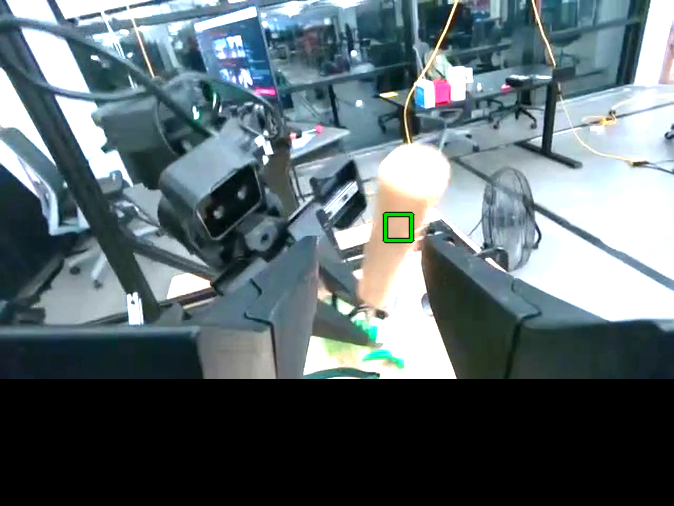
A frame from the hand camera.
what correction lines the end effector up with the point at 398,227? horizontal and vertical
right 6 mm and up 9 mm
